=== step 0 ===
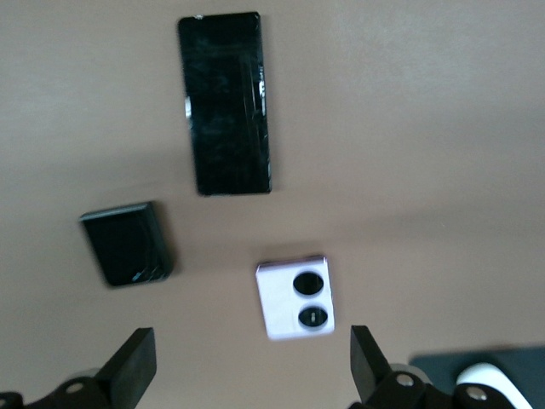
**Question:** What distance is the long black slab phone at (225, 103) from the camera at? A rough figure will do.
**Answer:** approximately 30cm

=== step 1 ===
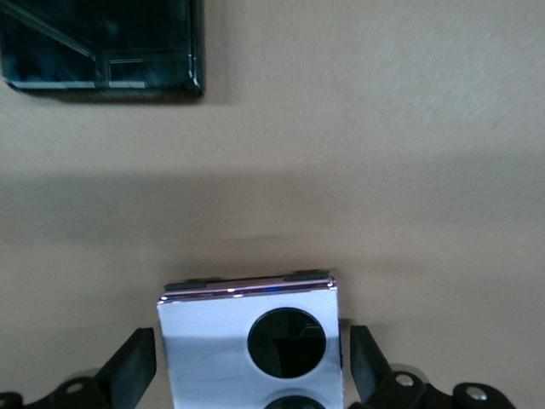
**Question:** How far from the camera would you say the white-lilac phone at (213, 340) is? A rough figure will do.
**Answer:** approximately 13cm

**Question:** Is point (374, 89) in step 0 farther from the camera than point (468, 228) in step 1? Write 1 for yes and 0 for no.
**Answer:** 1

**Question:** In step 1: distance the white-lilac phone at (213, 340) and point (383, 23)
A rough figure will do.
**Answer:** approximately 14cm

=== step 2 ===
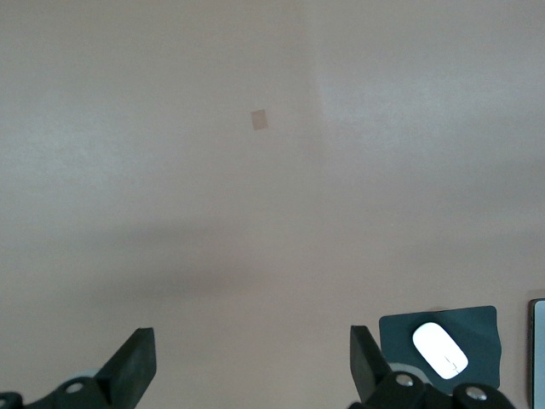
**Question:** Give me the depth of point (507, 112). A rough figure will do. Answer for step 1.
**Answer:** approximately 13cm

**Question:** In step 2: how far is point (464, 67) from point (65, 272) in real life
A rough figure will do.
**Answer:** approximately 75cm

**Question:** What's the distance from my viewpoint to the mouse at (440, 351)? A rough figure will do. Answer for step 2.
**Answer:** approximately 56cm

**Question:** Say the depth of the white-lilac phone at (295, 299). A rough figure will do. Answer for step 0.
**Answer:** approximately 35cm

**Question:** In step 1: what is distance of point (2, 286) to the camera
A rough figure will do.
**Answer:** approximately 14cm

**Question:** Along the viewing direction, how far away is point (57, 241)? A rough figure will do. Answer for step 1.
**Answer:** approximately 14cm

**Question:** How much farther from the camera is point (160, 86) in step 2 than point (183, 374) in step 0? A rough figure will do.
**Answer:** 13cm

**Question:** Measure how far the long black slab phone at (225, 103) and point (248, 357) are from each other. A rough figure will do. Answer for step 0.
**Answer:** approximately 29cm

